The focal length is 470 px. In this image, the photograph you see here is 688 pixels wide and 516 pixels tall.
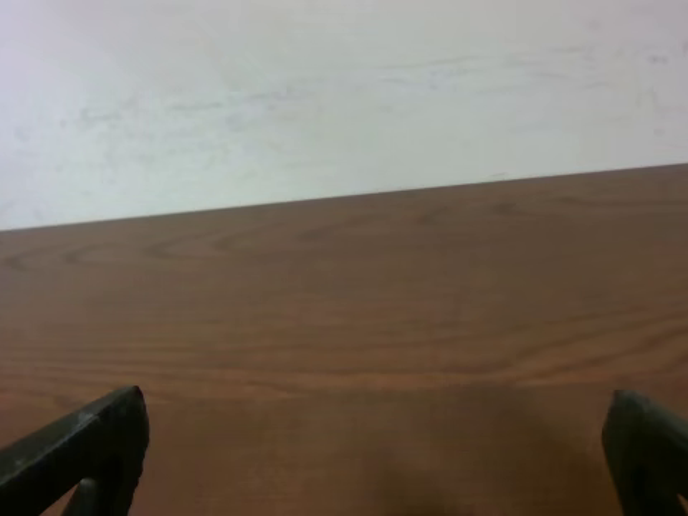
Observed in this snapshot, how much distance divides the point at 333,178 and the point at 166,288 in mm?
250

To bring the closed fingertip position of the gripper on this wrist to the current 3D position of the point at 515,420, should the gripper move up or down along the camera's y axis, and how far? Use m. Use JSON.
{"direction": "down", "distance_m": 0.066}

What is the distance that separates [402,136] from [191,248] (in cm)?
29.1

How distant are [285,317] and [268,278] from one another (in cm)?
7.3

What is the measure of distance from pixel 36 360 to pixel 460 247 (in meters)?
0.405

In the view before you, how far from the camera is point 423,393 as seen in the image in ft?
1.031

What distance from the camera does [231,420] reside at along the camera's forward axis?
0.325 m

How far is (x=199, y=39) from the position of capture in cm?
55.2

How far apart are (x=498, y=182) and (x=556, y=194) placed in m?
0.079

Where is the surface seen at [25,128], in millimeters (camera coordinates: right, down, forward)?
(-425, -174, 645)

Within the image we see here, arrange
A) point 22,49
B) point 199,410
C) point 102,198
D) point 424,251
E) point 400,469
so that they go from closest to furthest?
point 400,469, point 199,410, point 424,251, point 22,49, point 102,198

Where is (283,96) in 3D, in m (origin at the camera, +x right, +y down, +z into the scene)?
(-0.073, -0.197, 0.572)

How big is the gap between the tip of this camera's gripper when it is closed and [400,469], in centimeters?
19.8

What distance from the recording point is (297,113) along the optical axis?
0.580m

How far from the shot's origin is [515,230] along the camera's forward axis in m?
0.476

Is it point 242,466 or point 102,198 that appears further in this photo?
point 102,198

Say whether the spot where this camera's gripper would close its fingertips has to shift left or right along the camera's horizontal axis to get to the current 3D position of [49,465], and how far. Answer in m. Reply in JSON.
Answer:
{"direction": "left", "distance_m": 0.049}

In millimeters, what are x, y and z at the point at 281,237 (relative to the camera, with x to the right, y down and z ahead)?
(-72, -25, 554)

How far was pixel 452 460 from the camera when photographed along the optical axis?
267 millimetres

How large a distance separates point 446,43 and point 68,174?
0.538 metres

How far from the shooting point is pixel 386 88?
1.799 ft

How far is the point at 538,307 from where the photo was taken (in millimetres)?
368

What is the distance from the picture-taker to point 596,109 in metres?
0.526

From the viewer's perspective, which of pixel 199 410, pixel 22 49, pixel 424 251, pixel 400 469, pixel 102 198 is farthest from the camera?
pixel 102 198

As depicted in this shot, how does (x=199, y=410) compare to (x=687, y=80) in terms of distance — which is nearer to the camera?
(x=199, y=410)

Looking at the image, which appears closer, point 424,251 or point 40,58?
point 424,251

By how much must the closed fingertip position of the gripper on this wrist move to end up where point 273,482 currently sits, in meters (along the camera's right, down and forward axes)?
(-0.048, 0.099, 0.184)
